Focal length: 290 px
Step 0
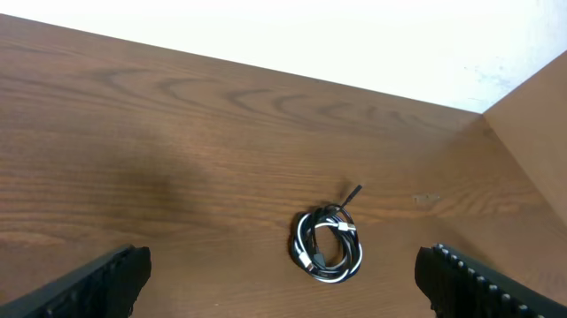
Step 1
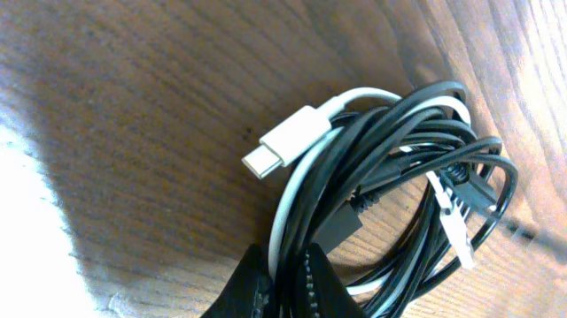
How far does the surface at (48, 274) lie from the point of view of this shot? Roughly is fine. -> 7 cm.
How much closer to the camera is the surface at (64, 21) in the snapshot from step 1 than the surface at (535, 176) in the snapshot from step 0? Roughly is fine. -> 77 cm.
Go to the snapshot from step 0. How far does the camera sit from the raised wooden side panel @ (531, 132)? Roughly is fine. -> 84 cm.
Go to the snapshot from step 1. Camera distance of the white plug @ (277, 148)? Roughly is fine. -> 8 cm.
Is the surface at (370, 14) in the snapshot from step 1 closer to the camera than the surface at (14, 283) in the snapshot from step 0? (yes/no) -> Yes.
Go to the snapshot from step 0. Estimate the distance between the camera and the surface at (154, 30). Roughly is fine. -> 48 cm.
